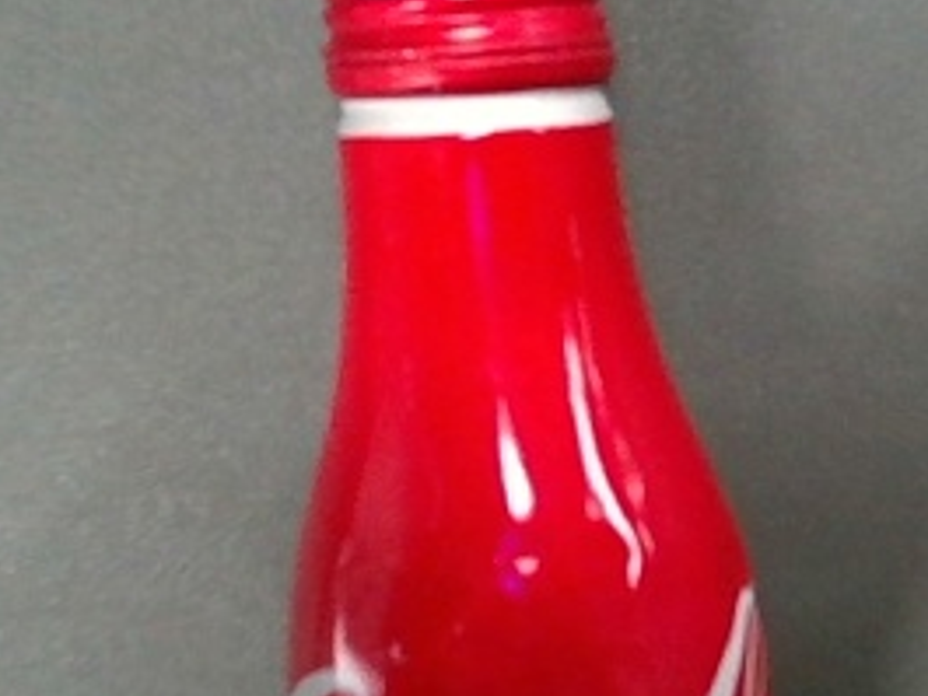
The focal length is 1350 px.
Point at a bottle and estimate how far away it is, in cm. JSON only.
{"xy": [523, 648], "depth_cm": 12.3}
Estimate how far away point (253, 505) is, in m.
0.170
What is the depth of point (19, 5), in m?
0.157
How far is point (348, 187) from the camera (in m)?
0.129
